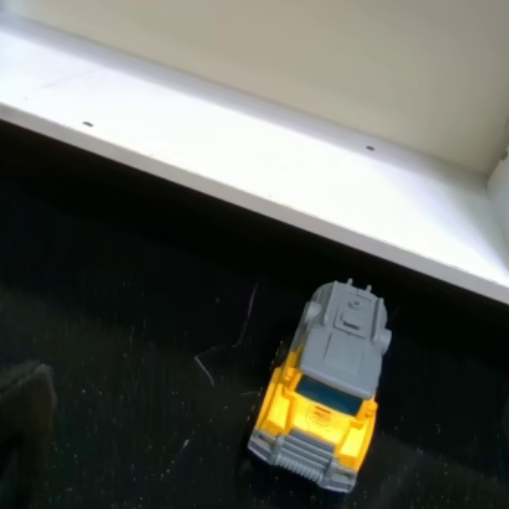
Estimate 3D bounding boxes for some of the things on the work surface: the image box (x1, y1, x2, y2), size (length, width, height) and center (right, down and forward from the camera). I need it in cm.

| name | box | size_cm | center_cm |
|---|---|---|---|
| yellow gray toy truck | [248, 282, 392, 493] | [9.6, 5.6, 7.3] | [3.9, 7.3, 26.8] |

